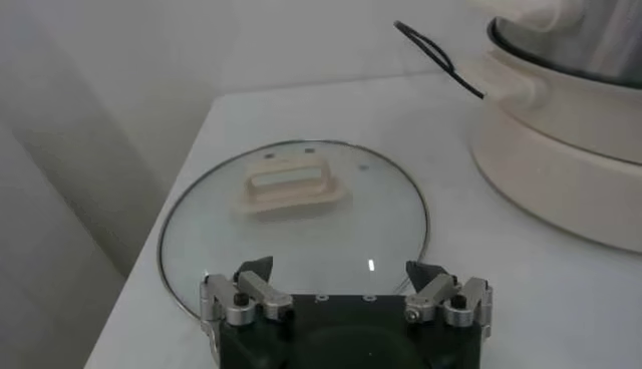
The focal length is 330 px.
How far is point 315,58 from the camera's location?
1.933ft

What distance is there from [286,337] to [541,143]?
285mm

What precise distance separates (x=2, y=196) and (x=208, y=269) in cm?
41.1

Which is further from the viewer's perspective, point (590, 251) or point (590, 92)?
point (590, 251)

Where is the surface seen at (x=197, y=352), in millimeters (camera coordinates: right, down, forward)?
(-100, 132, 260)

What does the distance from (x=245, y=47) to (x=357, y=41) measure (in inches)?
7.71

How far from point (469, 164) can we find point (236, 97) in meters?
0.415

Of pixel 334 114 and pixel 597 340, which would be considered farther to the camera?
pixel 334 114

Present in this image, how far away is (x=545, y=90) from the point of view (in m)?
0.267

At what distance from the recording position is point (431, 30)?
56.9cm

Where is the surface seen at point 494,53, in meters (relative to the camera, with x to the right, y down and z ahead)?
(0.164, -0.126, 0.313)

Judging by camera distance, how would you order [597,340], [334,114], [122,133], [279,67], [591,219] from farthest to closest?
[122,133]
[279,67]
[334,114]
[591,219]
[597,340]

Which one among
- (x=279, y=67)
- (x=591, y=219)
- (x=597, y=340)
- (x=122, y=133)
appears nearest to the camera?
(x=597, y=340)

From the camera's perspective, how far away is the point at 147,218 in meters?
0.806

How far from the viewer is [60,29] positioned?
0.538 m

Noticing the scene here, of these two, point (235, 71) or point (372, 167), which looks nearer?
point (372, 167)

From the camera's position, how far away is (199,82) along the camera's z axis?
60.5 centimetres

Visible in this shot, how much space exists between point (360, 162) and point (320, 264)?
15.6 cm

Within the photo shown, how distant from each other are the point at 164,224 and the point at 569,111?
39.9cm

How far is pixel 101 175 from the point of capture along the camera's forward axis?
0.724 metres

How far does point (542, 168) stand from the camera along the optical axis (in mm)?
304

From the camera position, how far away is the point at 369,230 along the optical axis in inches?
13.26

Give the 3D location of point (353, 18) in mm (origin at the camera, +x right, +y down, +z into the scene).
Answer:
(52, -280, 549)
